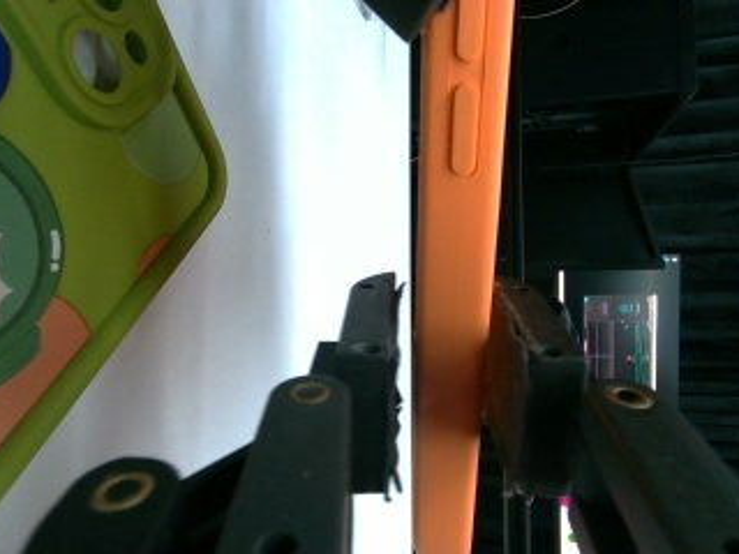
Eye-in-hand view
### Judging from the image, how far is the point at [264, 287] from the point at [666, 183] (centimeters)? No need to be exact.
216 centimeters

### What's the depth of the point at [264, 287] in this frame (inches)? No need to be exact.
8 inches

